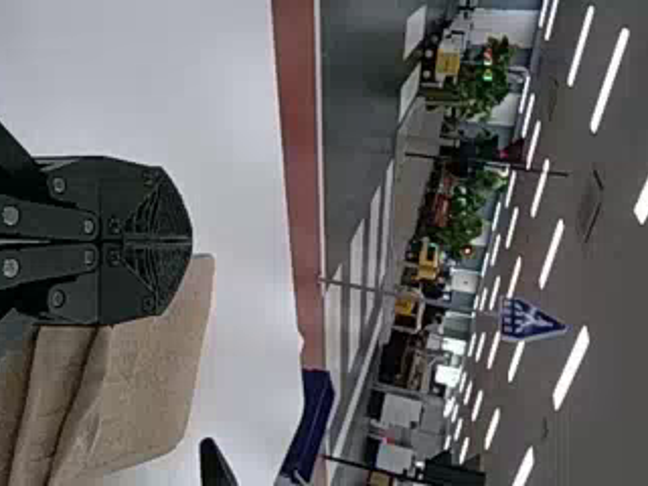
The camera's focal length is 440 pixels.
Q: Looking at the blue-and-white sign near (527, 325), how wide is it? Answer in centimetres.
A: approx. 44.6 cm
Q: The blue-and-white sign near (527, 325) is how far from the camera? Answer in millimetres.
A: approx. 3295 mm
